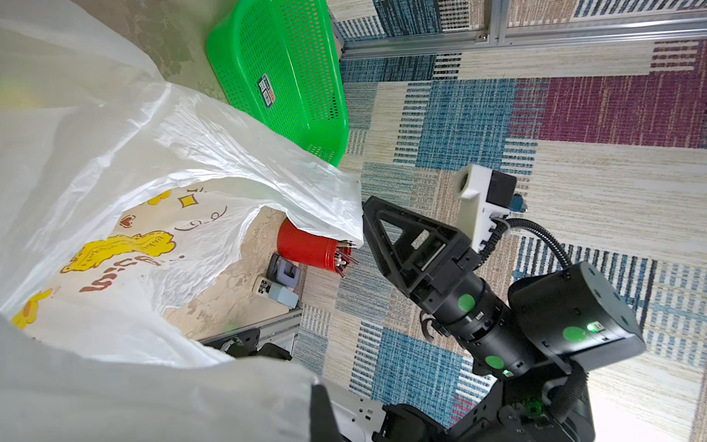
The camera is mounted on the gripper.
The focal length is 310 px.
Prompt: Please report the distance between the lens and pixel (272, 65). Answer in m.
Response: 0.604m

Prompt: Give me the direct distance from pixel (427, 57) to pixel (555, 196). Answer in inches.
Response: 17.7in

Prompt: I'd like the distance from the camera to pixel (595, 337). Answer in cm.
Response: 27.1cm

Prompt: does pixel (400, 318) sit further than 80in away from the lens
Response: no

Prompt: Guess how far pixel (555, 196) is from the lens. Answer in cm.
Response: 72.3cm

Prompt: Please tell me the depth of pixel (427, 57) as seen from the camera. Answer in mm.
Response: 860mm

